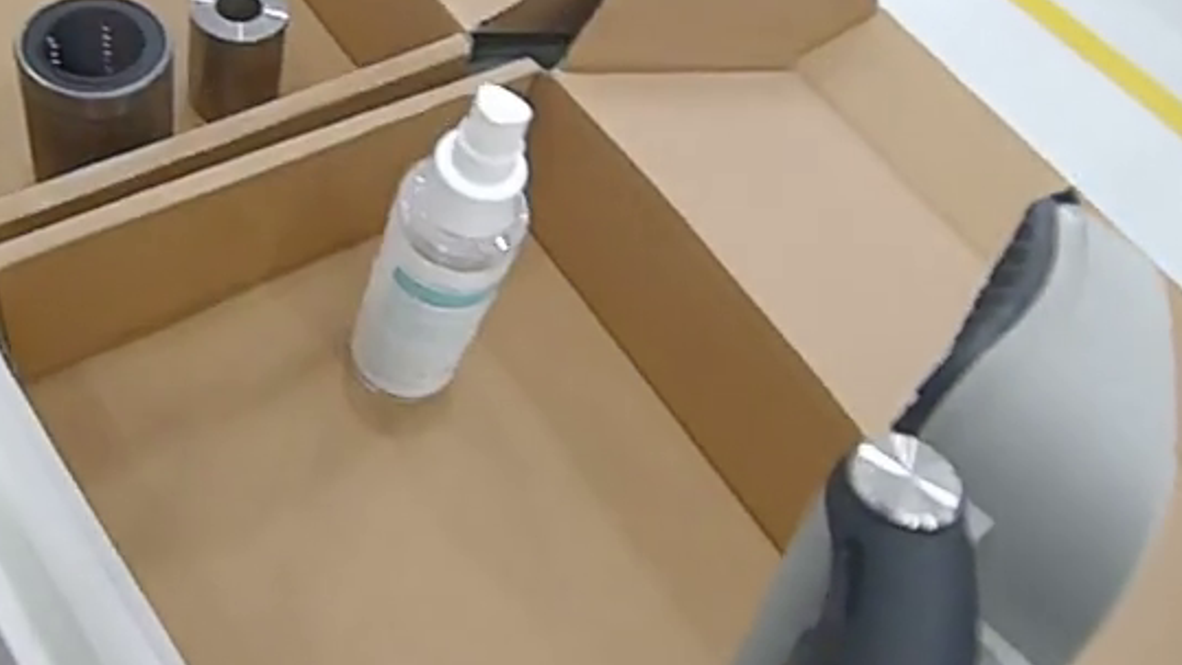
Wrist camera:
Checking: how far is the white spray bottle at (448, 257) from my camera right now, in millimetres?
around 309 mm
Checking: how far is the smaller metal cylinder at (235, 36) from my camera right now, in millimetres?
around 399 mm
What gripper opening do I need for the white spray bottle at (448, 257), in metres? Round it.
around 0.04 m
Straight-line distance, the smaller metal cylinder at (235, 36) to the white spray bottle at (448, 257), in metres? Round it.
around 0.14 m
